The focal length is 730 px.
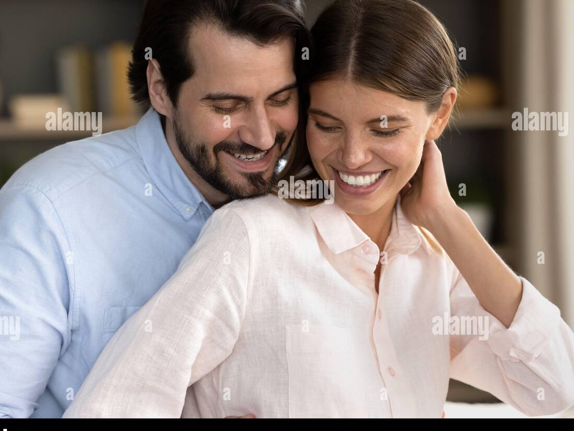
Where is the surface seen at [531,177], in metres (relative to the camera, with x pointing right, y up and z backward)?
(1.02, 0.16, -3.02)

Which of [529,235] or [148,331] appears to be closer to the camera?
[148,331]

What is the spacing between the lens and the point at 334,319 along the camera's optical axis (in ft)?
4.05

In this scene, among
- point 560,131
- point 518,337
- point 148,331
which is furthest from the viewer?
point 560,131

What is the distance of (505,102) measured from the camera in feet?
10.3

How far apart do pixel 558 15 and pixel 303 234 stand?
2150 millimetres

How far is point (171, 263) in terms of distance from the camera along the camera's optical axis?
1387 mm

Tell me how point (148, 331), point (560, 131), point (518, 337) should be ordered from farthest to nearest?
point (560, 131) → point (518, 337) → point (148, 331)

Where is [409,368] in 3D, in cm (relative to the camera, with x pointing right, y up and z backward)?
(22, -27, -128)

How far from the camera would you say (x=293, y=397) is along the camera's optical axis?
1165 millimetres

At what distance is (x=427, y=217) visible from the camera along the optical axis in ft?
4.50

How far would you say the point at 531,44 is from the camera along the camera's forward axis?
117 inches

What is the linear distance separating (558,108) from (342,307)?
2057 millimetres

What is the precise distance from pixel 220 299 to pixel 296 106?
44 centimetres

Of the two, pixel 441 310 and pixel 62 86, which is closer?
pixel 441 310

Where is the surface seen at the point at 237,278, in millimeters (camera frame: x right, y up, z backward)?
(-77, -98, -1135)

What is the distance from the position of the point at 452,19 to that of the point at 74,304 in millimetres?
2520

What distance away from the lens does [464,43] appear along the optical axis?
3.33 meters

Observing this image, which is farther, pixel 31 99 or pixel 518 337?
pixel 31 99

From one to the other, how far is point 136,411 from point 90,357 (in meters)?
0.34

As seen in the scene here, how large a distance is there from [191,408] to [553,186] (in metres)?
2.19

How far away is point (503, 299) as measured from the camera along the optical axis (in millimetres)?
1326

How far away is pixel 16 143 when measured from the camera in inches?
129
